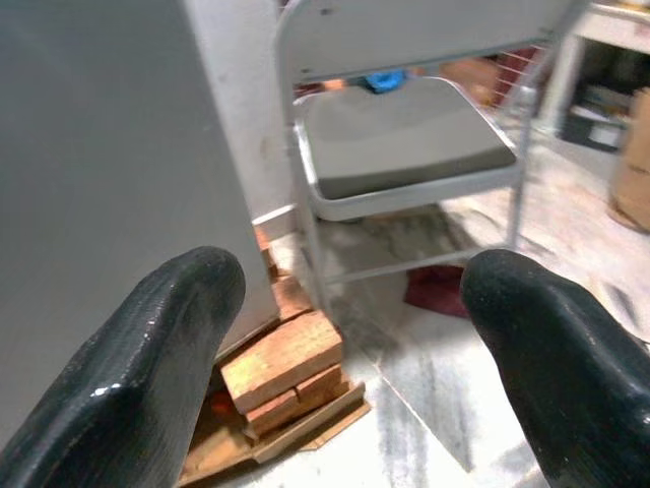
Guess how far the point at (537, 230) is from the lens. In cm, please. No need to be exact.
114 cm from the camera.

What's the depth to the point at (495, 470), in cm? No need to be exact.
It's 73 cm away.

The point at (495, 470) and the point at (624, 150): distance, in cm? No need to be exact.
Around 90 cm.

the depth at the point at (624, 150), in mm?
Roughly 1104 mm.

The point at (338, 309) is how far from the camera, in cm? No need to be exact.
Close to 100 cm.

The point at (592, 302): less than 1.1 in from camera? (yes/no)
No

